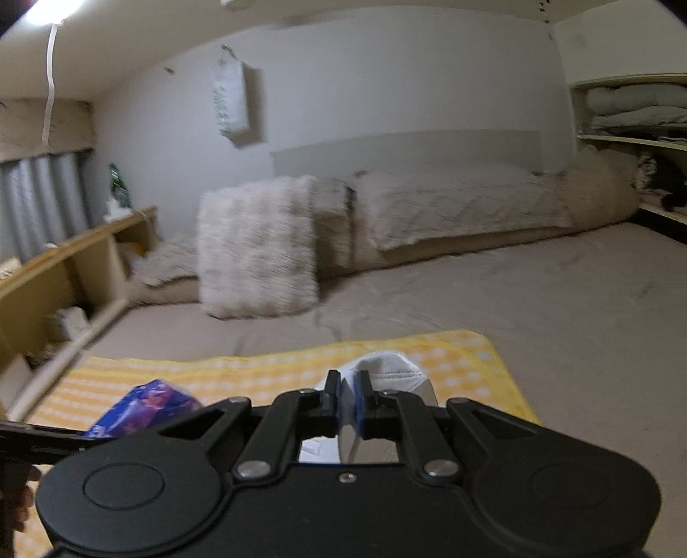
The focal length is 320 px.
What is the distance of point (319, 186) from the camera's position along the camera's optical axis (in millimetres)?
1072

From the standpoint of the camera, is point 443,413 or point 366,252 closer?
point 443,413

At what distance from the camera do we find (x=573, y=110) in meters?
1.032

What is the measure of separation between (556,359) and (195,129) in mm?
1378

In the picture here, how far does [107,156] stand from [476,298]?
5.133 ft

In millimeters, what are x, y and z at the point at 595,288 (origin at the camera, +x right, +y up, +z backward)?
(589, 24, -605)

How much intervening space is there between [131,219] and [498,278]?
1261 mm

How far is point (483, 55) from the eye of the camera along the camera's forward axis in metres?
0.961

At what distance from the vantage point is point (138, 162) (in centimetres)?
106.9

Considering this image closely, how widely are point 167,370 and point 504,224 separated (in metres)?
0.997

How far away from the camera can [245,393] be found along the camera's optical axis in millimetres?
528

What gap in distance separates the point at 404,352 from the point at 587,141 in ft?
4.569

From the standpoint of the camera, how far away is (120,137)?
1005 millimetres

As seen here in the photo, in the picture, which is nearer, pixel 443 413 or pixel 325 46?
pixel 443 413

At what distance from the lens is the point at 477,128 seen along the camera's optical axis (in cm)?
110.5

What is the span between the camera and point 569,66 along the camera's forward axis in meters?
0.912

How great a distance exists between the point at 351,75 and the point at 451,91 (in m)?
0.405

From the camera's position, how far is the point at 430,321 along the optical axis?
0.639m

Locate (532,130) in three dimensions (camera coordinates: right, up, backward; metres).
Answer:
(0.799, 0.740, -1.103)

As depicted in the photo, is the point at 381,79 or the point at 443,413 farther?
the point at 381,79

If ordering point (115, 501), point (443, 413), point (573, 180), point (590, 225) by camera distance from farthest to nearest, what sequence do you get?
1. point (573, 180)
2. point (590, 225)
3. point (443, 413)
4. point (115, 501)

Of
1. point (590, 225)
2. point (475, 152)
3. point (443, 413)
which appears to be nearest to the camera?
point (443, 413)

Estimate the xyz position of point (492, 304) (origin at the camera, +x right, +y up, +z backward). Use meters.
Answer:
(0.308, -0.014, -0.651)
